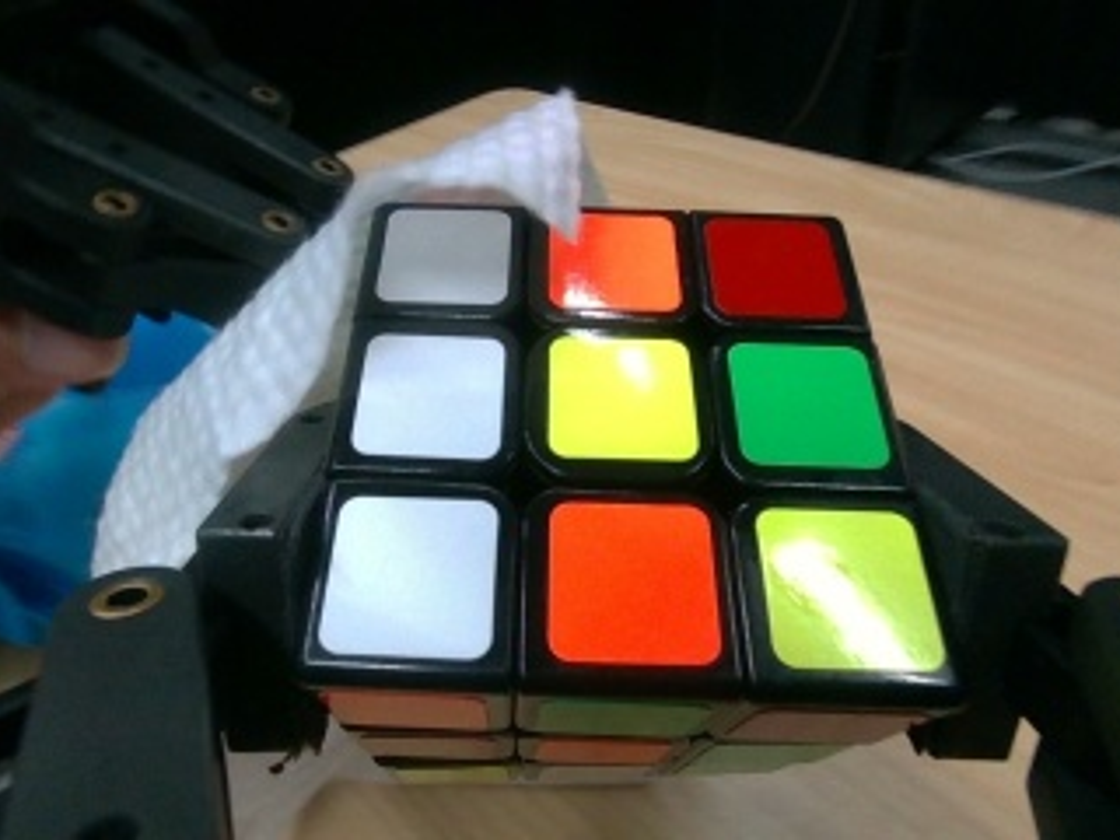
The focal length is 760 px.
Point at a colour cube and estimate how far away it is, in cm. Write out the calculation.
Location: (614, 435)
Edge pixels: (330, 491), (911, 491)
Size in the image = 911 − 330 = 581 px
Real size ≈ 5.9 cm
Distance = focal length × real size ÷ size in the image = 760 × 5.9 ÷ 581 = 7.7 cm
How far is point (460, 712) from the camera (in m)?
0.073
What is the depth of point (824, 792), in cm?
18.6
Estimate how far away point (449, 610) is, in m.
0.071
